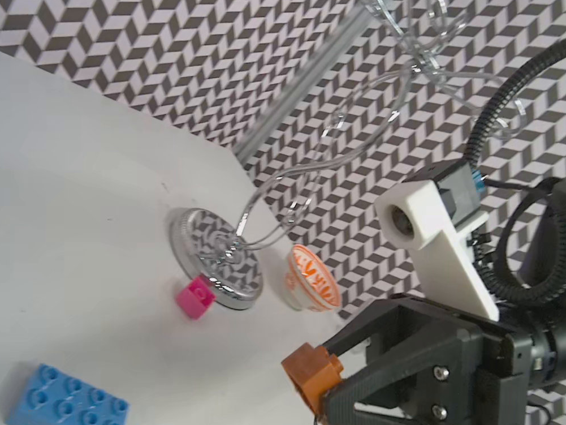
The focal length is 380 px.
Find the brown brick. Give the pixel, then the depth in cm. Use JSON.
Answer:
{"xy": [312, 371], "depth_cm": 19.3}

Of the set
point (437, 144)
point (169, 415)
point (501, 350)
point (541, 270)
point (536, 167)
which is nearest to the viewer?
point (501, 350)

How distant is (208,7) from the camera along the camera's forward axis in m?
0.610

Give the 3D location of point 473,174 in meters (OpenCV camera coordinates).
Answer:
(0.104, -0.018, 0.221)

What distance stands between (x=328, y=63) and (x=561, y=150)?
44.5cm

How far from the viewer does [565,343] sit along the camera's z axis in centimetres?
23.1

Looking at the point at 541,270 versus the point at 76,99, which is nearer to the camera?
the point at 541,270

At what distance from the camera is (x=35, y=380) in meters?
0.218

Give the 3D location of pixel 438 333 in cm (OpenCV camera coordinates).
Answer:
(8.2, 6.1, 20.0)

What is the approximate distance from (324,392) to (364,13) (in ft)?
2.581

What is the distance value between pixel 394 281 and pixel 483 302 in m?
0.529

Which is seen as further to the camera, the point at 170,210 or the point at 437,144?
the point at 437,144

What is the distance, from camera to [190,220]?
483 millimetres

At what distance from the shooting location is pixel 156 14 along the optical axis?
561 millimetres

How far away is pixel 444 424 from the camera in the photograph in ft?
0.639

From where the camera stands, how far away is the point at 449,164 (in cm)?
22.2

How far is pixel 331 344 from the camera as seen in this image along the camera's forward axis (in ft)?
0.771

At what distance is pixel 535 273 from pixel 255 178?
71.5 cm
